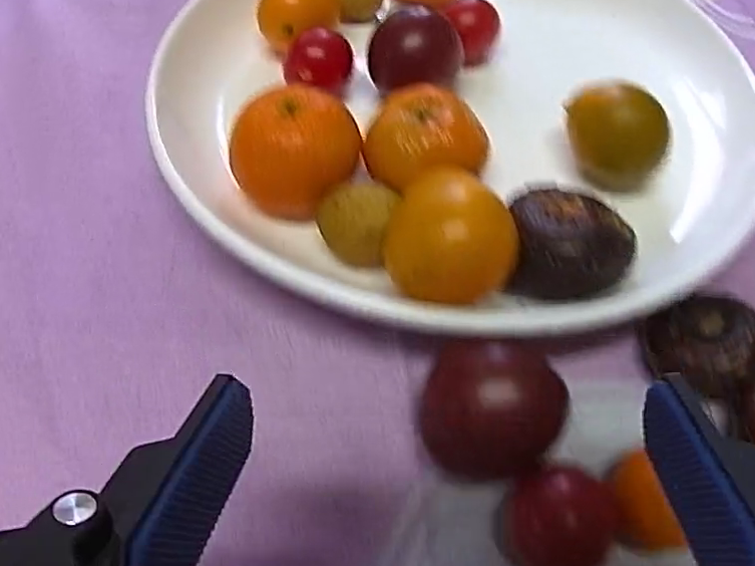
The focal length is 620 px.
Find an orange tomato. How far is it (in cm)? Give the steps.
Location: (449, 235)
Opposite edges: (436, 303), (471, 173)
Size in pixels = sqrt((471 - 436)^2 + (303 - 173)^2) = 135 px
Physical size ≈ 3.7 cm
Distance = focal length * physical size / size in pixels = 620 * 3.7 / 135 = 17.0 cm
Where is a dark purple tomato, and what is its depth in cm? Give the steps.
Location: (492, 411)
Opposite edges: (417, 401), (564, 424)
Size in pixels = sqrt((564 - 417)^2 + (424 - 401)^2) = 149 px
Physical size ≈ 3.9 cm
Distance = focal length * physical size / size in pixels = 620 * 3.9 / 149 = 16.2 cm
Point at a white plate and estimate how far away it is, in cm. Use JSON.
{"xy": [715, 88], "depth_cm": 25.9}
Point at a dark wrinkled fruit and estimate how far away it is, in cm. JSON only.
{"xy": [572, 243], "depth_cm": 18.1}
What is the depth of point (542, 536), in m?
0.14
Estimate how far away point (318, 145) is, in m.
0.19
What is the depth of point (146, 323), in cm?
18.7
